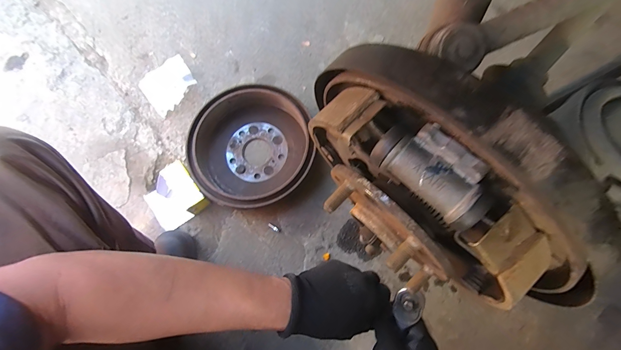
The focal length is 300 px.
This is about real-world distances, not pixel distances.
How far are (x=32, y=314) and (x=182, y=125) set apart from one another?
1.792 ft

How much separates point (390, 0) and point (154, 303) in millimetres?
823

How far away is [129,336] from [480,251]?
292mm

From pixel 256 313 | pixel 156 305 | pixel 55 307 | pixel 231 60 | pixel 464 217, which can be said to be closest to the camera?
pixel 464 217

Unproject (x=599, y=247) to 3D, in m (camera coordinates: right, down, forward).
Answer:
(0.153, 0.038, 0.160)

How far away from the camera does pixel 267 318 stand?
0.310m

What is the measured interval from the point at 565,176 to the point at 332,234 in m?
0.504

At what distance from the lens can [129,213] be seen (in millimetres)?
666

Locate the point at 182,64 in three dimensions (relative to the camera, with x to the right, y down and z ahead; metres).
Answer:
(-0.309, -0.268, 0.731)

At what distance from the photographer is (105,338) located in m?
0.256

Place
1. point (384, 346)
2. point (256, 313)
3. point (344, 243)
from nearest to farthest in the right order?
point (256, 313) < point (384, 346) < point (344, 243)

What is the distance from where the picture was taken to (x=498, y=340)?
1.863 ft

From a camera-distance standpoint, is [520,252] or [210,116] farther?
[210,116]

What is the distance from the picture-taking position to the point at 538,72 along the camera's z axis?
27.7 centimetres

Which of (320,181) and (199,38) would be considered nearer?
(320,181)

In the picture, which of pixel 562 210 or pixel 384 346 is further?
pixel 384 346

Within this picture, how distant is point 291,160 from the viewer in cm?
65.8

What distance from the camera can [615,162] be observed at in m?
0.265

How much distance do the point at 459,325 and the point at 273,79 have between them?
0.664 meters

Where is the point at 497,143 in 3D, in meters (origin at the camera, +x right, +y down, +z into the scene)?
(0.092, -0.015, 0.149)

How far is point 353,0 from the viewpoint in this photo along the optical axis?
0.778m

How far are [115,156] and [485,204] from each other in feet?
2.513

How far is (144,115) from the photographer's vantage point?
2.348 ft
